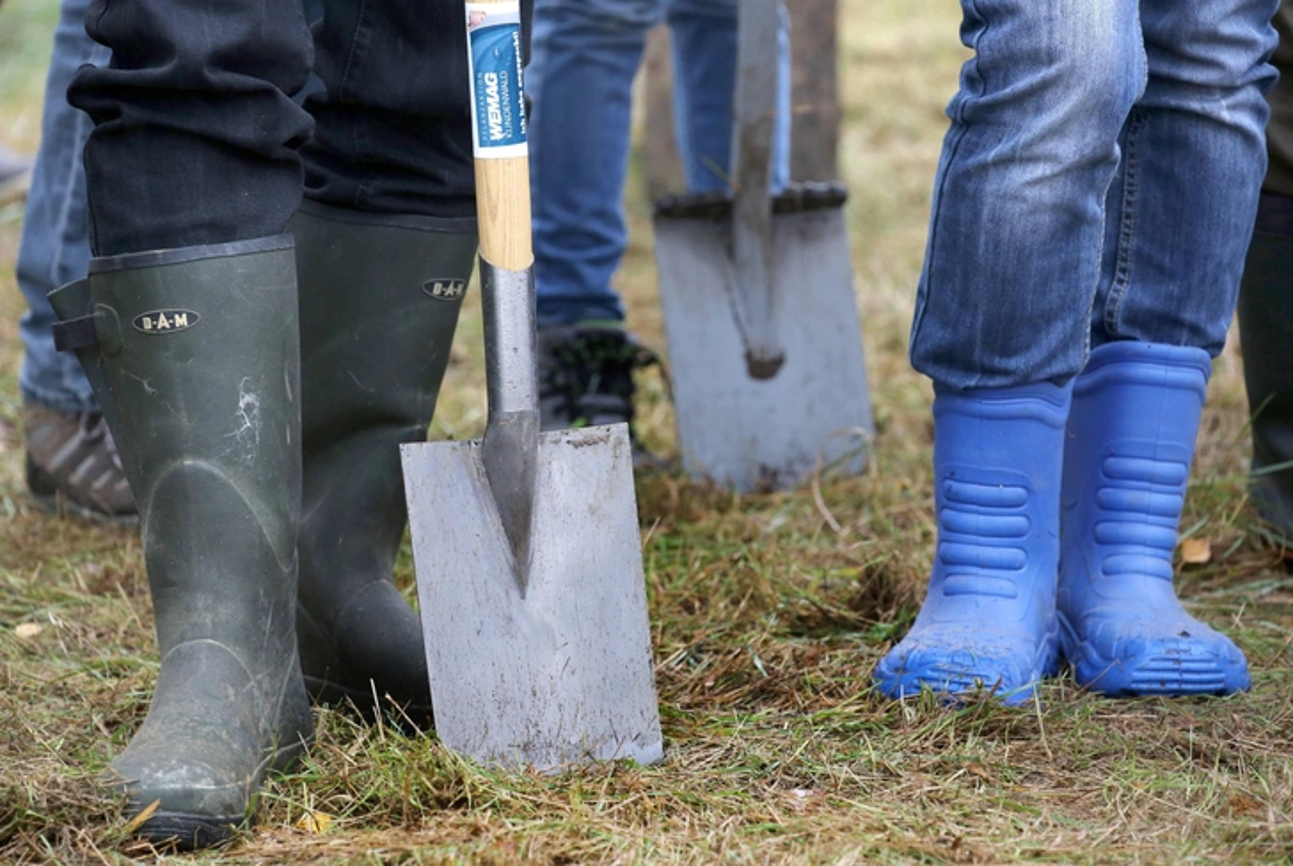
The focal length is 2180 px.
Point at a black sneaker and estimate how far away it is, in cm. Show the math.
Pixel: (592, 380)
Edge pixels: (555, 327), (650, 465)
Size in the image = sqrt((650 - 555)^2 + (465 - 327)^2) = 168 px
True size: about 18.8 cm
Distance = focal length * true size / size in the image = 2180 * 18.8 / 168 = 244.0 cm
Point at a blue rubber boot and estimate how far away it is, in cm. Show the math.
Pixel: (1134, 527)
Edge pixels: (1126, 343), (1141, 691)
Size in the image = sqrt((1141 - 1126)^2 + (691 - 343)^2) = 348 px
True size: about 28.3 cm
Distance = focal length * true size / size in the image = 2180 * 28.3 / 348 = 177.3 cm
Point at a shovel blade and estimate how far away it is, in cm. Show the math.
Pixel: (544, 630)
Edge pixels: (476, 442), (565, 765)
Size in the image = sqrt((565 - 476)^2 + (765 - 442)^2) = 335 px
True size: about 23.8 cm
Distance = focal length * true size / size in the image = 2180 * 23.8 / 335 = 154.9 cm
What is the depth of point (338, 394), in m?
1.645
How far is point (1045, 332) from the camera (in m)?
1.665
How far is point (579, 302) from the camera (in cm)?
249.6
